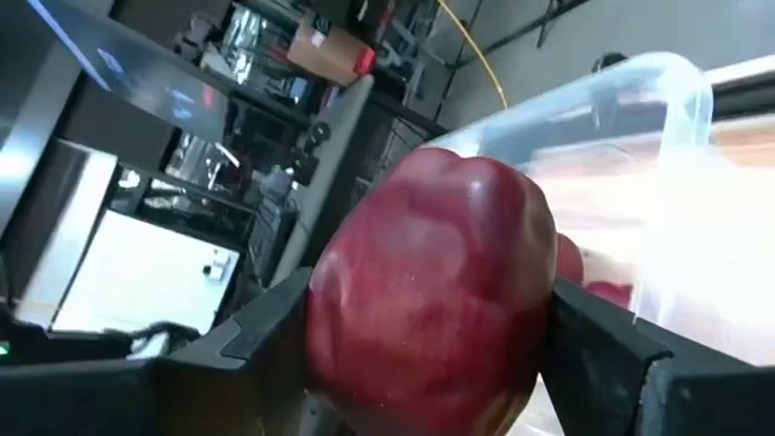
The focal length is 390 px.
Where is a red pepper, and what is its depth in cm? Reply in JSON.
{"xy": [431, 280], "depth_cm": 7.7}
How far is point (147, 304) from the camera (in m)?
2.591
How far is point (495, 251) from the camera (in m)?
0.076
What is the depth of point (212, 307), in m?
2.750
